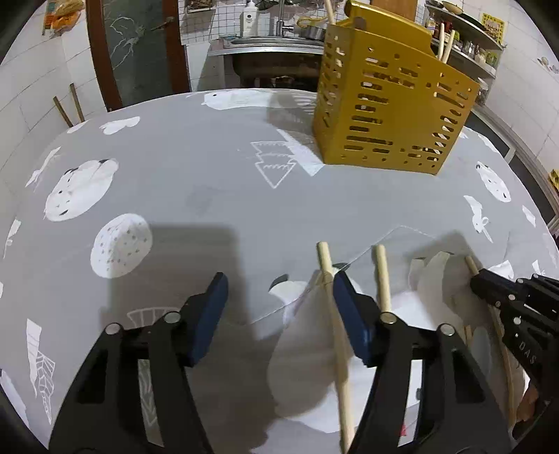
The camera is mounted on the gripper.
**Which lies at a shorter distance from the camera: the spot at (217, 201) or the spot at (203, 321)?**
the spot at (203, 321)

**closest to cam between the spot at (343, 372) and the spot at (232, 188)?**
the spot at (343, 372)

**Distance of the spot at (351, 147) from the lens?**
18.2 centimetres

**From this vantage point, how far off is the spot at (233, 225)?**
15.0 centimetres

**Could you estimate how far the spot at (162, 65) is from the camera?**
94.3 centimetres

